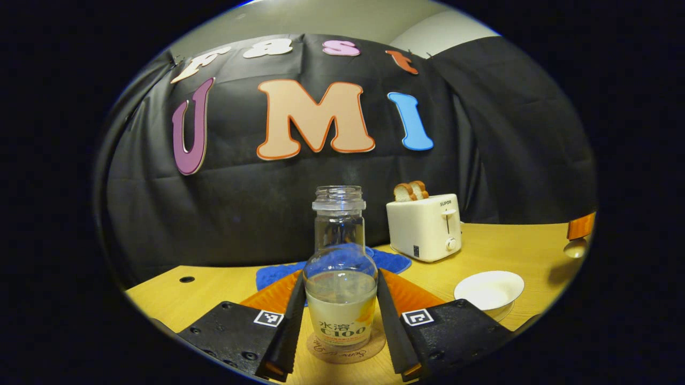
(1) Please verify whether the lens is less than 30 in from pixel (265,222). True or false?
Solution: true
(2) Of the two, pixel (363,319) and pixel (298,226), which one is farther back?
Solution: pixel (298,226)
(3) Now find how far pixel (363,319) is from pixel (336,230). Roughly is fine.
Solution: 3 in
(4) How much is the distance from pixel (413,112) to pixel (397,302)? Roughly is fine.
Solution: 27 in
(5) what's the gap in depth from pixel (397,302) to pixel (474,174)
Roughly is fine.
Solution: 22 in
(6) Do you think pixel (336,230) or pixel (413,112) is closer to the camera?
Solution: pixel (336,230)
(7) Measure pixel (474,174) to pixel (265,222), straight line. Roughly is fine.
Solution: 35 in
